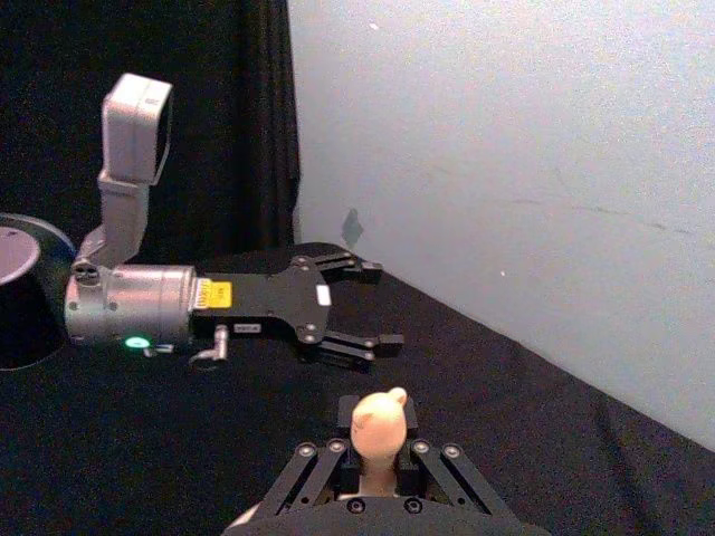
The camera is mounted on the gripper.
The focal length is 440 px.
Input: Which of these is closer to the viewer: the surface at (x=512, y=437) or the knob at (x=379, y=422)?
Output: The nearer one is the knob at (x=379, y=422).
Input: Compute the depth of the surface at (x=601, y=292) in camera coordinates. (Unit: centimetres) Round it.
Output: Depth: 44 cm.
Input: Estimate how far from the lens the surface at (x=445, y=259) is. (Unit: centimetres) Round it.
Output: Maybe 62 cm.
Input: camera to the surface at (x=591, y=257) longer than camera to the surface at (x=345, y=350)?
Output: Yes
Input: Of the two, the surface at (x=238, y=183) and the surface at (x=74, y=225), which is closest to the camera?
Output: The surface at (x=74, y=225) is nearer the lens.
